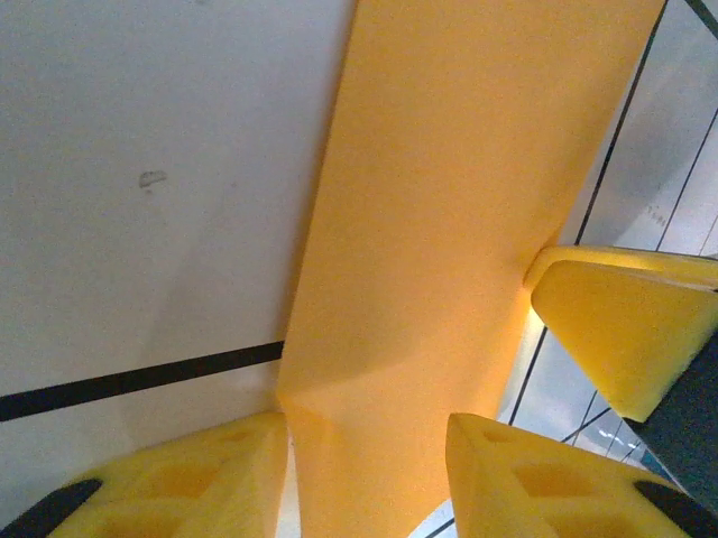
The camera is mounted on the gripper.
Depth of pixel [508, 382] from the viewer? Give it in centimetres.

The camera is 16.2 centimetres from pixel [508, 382].

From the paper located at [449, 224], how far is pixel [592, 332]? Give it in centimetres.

I'd say 4.4 centimetres.

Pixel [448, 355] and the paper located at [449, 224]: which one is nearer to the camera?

The paper located at [449, 224] is nearer the lens.

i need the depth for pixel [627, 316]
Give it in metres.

Depth: 0.101 metres.

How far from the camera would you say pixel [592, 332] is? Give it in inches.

About 4.2 inches.

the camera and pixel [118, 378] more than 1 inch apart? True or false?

True.

